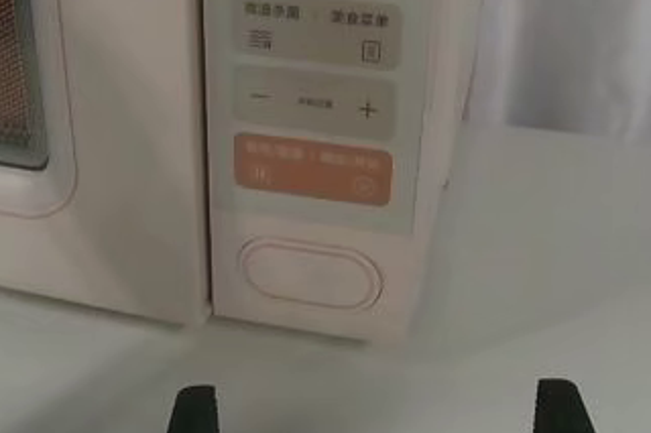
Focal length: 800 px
the button at pixel column 306, row 273 tip-to-tip length = 0.06 meters.
viewer distance to the button at pixel column 306, row 273 = 0.32 meters.
